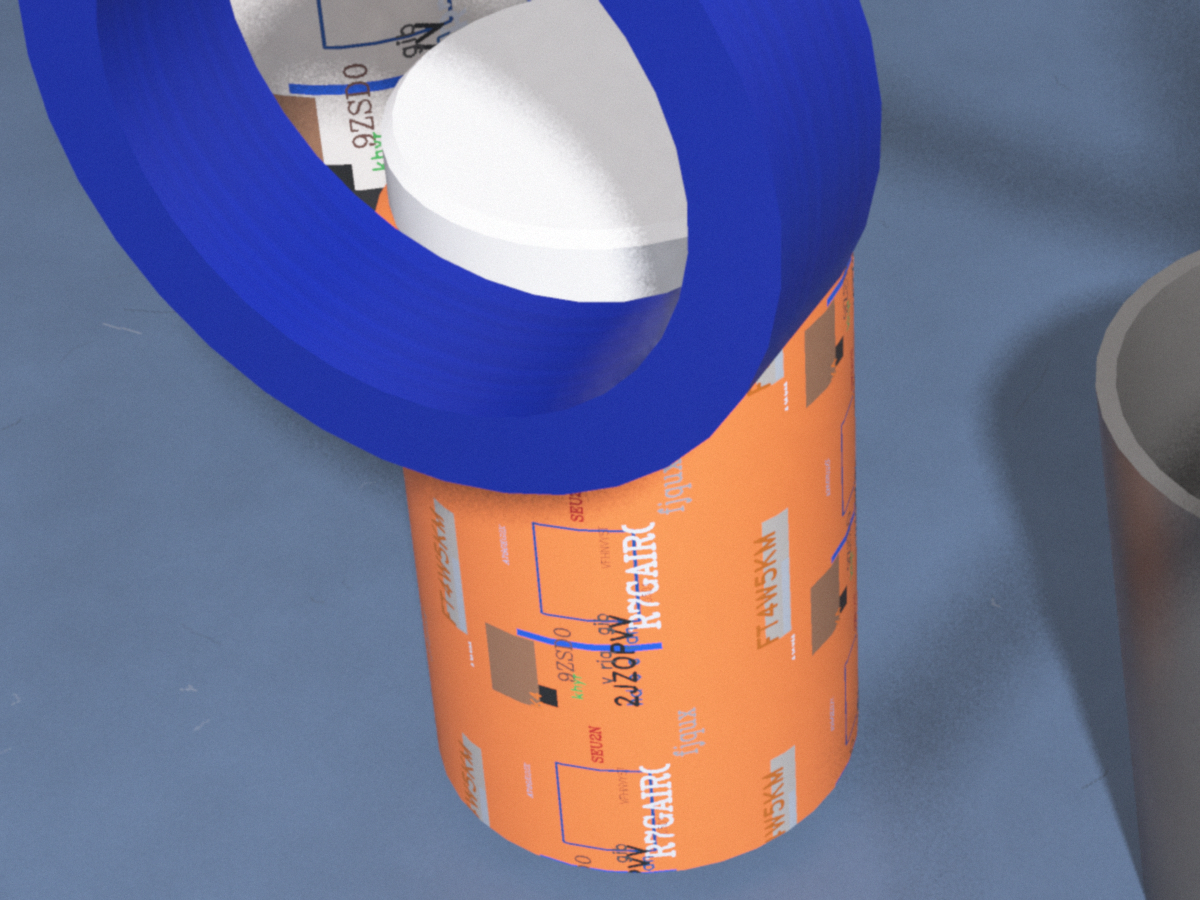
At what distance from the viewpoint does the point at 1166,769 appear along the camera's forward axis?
20.19 inches

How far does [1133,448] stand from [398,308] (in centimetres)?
13.2

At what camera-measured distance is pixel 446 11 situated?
0.64 metres

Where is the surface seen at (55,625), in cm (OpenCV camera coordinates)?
(-10.4, 3.3, 62.3)

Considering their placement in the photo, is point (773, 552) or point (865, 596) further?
point (865, 596)

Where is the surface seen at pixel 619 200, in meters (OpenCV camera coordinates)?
(0.003, -0.037, 0.482)

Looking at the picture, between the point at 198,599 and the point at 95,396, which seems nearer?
the point at 198,599

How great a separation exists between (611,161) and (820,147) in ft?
0.49

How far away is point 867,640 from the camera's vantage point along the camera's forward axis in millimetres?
607

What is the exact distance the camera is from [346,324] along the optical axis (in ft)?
1.28

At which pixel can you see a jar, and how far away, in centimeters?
(663,590), 51.6 centimeters

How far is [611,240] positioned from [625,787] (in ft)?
0.36

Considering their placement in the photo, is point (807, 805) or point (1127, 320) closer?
point (1127, 320)

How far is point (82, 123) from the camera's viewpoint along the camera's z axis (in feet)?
1.25

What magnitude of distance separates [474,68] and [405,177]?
0.03 metres

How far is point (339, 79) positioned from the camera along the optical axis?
0.64 metres

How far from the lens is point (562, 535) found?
1.673 ft

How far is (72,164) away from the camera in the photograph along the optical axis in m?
0.39
